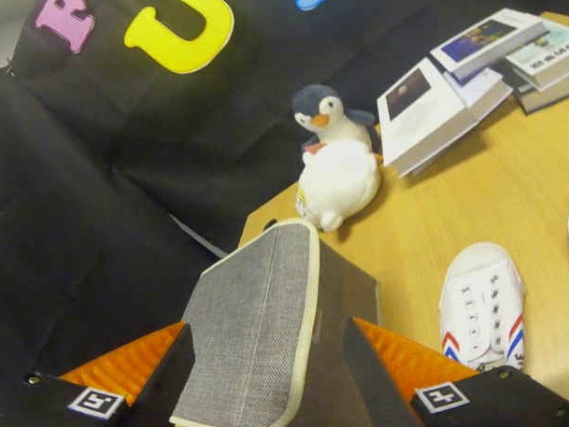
**Question:** Who is nearer to the camera, the spot at [188, 285] or the spot at [519, 118]?
Options: the spot at [188, 285] | the spot at [519, 118]
**Answer:** the spot at [519, 118]

**Question:** the depth at the spot at [67, 133]?
Options: 904 mm | 1496 mm
**Answer:** 904 mm

**Question:** Distance of the spot at [129, 173] from camera < 560 mm?
Options: Yes | No
**Answer:** No

